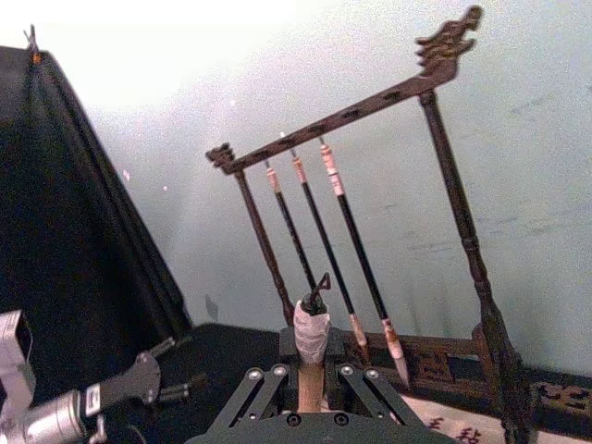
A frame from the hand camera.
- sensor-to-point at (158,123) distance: 30.8 in
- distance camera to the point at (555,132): 12.8 in
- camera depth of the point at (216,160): 18.7 in
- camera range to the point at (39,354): 34.1 in
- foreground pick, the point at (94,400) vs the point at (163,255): the point at (94,400)
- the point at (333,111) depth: 18.7 in
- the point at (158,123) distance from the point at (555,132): 28.0 in
